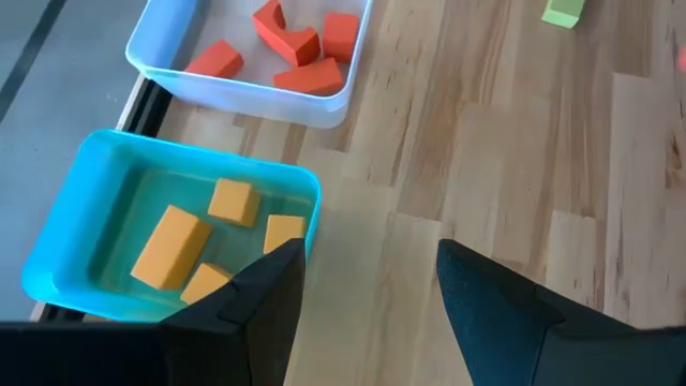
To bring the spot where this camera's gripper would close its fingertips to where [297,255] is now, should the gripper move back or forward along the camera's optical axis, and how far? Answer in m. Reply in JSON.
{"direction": "back", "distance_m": 0.018}

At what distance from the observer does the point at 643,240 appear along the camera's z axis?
275mm

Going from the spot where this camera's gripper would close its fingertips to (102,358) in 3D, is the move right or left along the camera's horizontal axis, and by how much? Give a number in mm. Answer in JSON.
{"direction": "left", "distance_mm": 35}

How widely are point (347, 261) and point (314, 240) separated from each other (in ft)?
0.107

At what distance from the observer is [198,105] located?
334 millimetres

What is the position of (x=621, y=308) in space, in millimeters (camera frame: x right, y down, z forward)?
(207, 84, 258)

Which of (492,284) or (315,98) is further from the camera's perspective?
(315,98)

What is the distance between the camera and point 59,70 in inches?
55.17

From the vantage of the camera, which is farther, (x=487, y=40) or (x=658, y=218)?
(x=487, y=40)

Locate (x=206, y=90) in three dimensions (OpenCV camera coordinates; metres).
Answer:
(-0.117, -0.088, 0.290)

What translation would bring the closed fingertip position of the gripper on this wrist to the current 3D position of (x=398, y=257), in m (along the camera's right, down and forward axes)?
(0.033, 0.031, 0.174)

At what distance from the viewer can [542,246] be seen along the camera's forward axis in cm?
27.7

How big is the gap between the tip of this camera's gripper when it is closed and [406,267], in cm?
18.0

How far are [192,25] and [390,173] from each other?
249mm

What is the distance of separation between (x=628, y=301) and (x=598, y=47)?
0.765 feet

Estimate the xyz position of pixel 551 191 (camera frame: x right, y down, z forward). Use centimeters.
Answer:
(17.4, -0.4, 29.2)

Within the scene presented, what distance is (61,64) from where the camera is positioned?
4.618ft

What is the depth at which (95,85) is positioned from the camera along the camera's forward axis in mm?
1369

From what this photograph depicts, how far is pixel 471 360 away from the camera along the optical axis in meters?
0.086

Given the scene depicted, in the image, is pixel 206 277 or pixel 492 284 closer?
pixel 492 284

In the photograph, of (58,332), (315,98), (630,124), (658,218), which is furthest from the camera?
(630,124)

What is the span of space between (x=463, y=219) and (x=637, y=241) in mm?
137

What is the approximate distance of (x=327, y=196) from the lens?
30.3 cm

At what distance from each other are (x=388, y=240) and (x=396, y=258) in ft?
0.053

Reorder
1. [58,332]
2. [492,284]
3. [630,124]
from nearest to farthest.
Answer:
[58,332] → [492,284] → [630,124]

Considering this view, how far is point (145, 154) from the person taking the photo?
0.289m

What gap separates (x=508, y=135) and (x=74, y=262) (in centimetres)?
37.2
